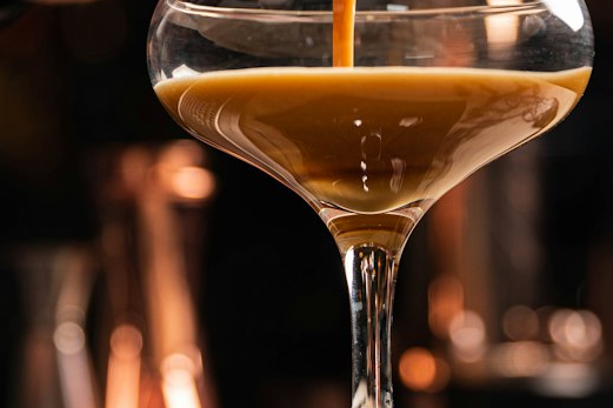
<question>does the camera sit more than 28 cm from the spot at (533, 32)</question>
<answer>Yes.</answer>
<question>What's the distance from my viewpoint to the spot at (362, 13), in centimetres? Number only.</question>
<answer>55.8</answer>
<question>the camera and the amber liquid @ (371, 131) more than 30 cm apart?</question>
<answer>Yes.</answer>
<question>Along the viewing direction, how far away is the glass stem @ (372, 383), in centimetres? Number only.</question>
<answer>53.8</answer>
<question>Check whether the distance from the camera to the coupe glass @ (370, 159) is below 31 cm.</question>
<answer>No.</answer>
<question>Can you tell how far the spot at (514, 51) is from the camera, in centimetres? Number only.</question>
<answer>55.9</answer>
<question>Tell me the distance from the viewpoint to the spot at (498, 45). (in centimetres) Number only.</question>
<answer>55.7</answer>
